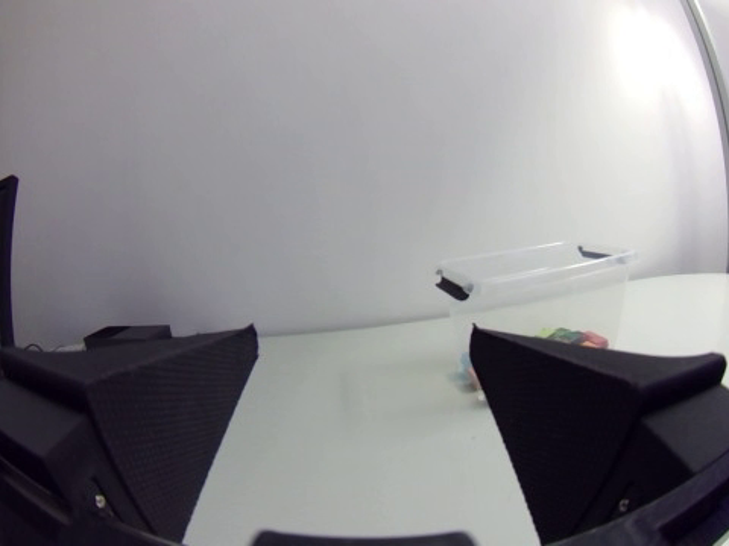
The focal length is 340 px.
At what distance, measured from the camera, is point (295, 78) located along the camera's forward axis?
0.707 metres

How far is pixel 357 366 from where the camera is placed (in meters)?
0.610

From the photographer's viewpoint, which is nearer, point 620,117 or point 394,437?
point 394,437

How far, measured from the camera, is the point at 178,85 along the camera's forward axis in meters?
0.699

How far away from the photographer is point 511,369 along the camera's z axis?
0.263ft

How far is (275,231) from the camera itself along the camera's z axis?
0.777 meters

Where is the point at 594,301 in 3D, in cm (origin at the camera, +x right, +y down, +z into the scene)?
(31.4, 4.4, 39.5)

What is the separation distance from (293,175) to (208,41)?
450 mm

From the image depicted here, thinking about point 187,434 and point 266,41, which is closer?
point 187,434

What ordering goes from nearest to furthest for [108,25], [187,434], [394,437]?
[187,434] → [394,437] → [108,25]

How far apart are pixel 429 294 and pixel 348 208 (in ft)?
0.912

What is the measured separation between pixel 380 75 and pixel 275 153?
0.310 meters

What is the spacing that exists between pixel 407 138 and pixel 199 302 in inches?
25.63

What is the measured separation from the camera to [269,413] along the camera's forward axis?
1.542ft

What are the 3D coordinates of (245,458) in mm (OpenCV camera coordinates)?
(-144, 231, 361)

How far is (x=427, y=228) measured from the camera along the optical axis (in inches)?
30.69

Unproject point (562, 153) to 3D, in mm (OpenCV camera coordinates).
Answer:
(516, -299, 747)

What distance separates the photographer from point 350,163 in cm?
74.9

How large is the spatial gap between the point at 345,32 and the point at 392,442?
33.25 inches

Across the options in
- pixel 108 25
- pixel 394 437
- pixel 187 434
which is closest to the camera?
pixel 187 434

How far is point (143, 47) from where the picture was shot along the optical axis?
2.187 feet

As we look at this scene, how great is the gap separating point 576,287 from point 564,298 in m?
0.023

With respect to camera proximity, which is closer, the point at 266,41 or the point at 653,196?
the point at 266,41
